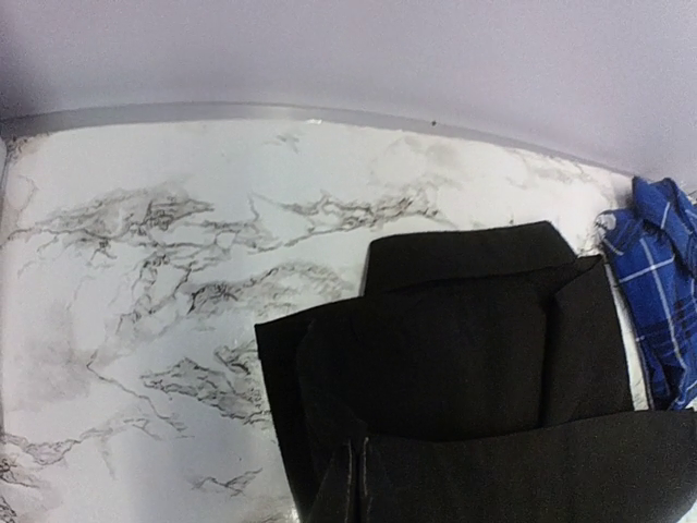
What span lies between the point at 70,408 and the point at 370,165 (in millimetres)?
230

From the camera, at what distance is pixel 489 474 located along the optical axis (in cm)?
17.5

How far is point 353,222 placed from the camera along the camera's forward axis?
0.216 metres

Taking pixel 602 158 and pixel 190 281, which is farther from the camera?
pixel 602 158

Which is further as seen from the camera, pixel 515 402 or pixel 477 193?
pixel 477 193

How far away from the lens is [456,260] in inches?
8.42

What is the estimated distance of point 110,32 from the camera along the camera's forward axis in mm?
149

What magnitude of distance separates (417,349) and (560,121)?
9.49 inches

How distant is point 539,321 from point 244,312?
7.10 inches

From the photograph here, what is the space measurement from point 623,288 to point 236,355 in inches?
11.92

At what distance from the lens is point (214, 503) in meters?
0.147

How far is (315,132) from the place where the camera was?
0.759 feet

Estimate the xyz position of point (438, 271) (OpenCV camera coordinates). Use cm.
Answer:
(4.8, 0.2, 20.8)

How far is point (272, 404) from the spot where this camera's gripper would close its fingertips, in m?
0.089

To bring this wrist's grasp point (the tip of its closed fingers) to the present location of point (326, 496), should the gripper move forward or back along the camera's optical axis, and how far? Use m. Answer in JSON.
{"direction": "back", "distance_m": 0.027}

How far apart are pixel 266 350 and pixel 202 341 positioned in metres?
0.033

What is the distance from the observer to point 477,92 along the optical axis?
24.1cm

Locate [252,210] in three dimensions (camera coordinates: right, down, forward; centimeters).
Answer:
(-5.9, -3.3, 20.2)

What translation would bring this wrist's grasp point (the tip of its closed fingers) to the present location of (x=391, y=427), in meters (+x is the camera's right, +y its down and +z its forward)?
(0.018, 0.028, 0.083)

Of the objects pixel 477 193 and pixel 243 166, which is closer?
pixel 243 166

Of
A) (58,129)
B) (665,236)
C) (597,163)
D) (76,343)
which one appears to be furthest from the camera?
(597,163)

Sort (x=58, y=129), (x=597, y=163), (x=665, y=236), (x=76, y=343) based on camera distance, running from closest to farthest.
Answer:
(x=76, y=343), (x=58, y=129), (x=665, y=236), (x=597, y=163)

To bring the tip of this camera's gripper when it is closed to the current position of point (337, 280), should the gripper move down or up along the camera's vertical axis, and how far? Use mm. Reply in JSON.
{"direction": "up", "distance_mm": 47}

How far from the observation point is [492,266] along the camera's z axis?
0.715 ft

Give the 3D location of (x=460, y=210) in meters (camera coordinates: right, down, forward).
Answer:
(0.072, -0.040, 0.242)

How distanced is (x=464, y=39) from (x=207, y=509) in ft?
0.993

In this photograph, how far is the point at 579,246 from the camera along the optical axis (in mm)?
270
